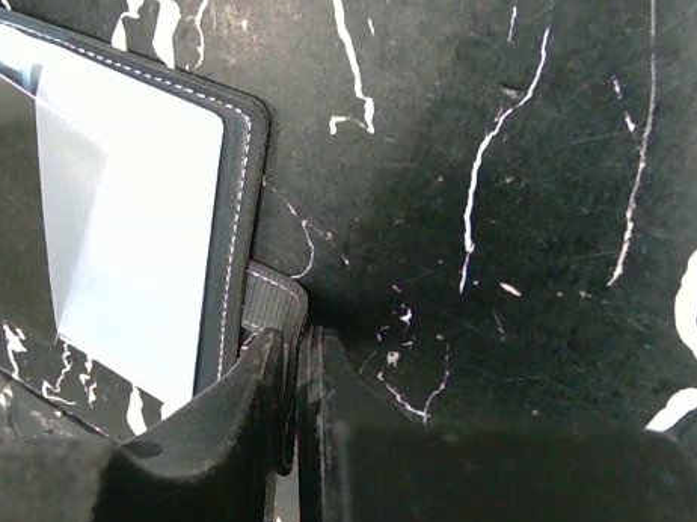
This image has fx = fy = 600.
Of point x=679, y=228 and point x=195, y=252, which sits deeper in the scene?
Answer:
Point x=195, y=252 is deeper.
Could you figure out which of point x=667, y=157 and point x=343, y=97 is farther away?
Answer:
That's point x=343, y=97.
Find the real distance, not the image one, between point x=678, y=239 and point x=424, y=287. (Unit: inches) A rough figure will do.
Answer:
approx 2 inches
Between point x=424, y=287 and point x=678, y=239, which is at greater depth?
Answer:
I'd go with point x=424, y=287.
